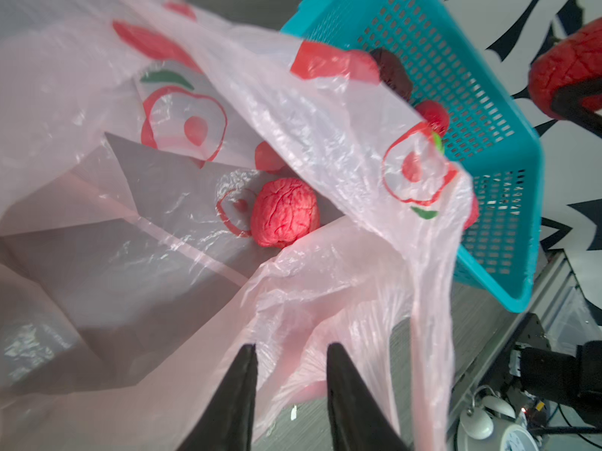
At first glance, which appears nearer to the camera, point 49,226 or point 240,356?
point 240,356

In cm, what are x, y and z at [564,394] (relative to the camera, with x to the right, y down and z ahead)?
(33.8, 20.5, 35.3)

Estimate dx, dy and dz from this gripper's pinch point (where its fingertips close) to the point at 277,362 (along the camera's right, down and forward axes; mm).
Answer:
(-10, 39, 76)

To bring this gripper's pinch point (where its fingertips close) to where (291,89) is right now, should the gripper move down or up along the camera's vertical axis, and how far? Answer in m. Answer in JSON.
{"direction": "up", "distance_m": 0.110}

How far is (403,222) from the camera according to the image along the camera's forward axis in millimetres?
160

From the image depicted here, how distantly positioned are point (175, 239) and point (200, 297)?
0.173ft

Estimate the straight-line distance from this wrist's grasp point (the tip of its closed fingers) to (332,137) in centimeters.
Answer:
10.1

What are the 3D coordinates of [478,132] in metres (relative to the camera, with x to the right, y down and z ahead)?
(0.261, -0.129, 0.389)

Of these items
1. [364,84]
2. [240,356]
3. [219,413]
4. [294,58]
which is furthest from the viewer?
[364,84]

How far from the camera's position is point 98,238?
0.19m

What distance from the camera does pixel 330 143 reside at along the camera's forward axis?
0.436 feet

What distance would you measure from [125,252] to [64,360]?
0.257 ft

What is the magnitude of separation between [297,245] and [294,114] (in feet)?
0.39

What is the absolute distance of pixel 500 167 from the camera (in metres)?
0.40

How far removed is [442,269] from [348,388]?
0.13 m

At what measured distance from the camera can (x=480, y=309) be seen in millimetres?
419

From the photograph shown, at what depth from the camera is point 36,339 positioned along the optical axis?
0.16 m

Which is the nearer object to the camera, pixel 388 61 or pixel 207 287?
pixel 207 287

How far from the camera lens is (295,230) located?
21.8 centimetres

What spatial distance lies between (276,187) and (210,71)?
0.418 feet

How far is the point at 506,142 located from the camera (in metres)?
0.38

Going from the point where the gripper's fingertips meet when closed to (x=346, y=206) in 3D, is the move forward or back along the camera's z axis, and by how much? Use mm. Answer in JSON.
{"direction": "forward", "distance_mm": 47}

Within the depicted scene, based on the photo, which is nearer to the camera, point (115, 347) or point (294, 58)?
point (294, 58)

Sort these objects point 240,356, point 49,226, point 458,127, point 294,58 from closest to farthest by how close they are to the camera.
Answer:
point 240,356 < point 294,58 < point 49,226 < point 458,127

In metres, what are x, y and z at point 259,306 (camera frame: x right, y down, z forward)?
(-0.034, 0.060, 0.199)

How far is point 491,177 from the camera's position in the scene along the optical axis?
40.6cm

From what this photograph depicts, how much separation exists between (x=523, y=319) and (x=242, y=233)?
1.658 feet
